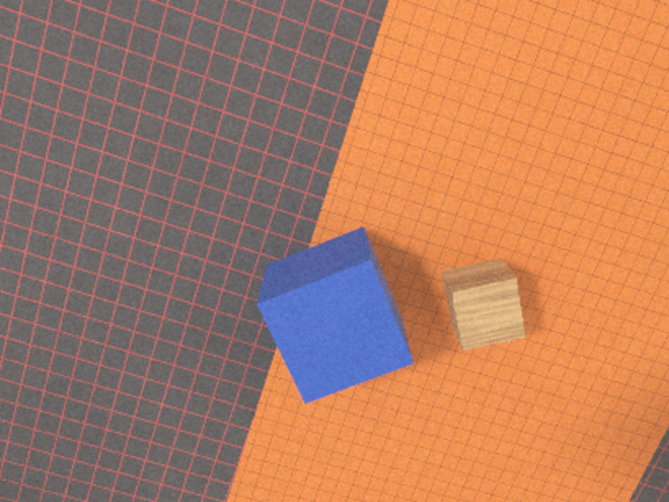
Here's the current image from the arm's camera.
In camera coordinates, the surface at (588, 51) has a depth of 312 millimetres.
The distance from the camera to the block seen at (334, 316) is 294 millimetres.
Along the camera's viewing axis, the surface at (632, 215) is 335 millimetres out.
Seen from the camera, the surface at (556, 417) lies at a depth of 368 millimetres.
